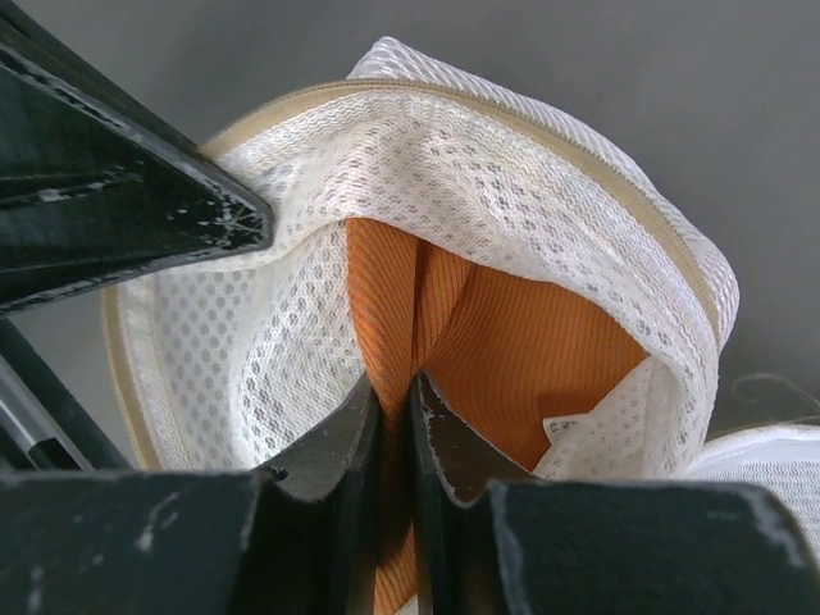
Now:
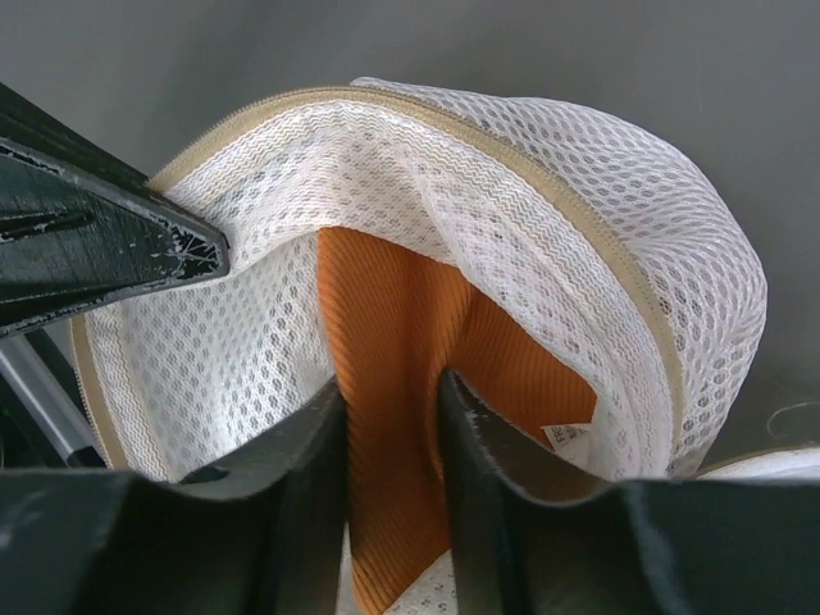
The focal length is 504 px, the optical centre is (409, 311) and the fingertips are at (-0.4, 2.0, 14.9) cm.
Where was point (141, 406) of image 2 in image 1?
[166, 387]
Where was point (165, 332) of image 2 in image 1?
[192, 314]
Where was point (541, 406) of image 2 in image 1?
[544, 399]
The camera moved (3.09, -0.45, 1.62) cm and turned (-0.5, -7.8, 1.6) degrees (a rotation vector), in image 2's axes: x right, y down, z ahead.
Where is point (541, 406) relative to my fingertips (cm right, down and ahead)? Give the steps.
In image 1: (544, 399)
Lens distortion: small
Corrected for the turn = (544, 399) rotated by (0.5, 7.8, -1.6) degrees = (623, 394)
Shift in x = 623 − 541 = 82 px
Pixels from centre = 623 − 409 = 214 px
Depth = (focal length × move right − pixels from centre × move ahead) / shift = (504 × 3.09 − 214 × 1.62) / 82 = (1557.36 − 346.68) / 82 = 1210.68 / 82 = 14.8 cm
Right of the camera = (x − centre x) × depth / focal length = (541 − 409) × 14.8 / 504 = 3.9 cm
Down from the camera = (y − centre y) × depth / focal length = (406 − 311) × 14.8 / 504 = 2.8 cm
Offset = (right, down, depth) − fingertips = (3.9, 2.8, 14.8) − (-0.4, 2.0, 14.9) = (4.3, 0.8, -0.1) cm
Between the fingers? maybe
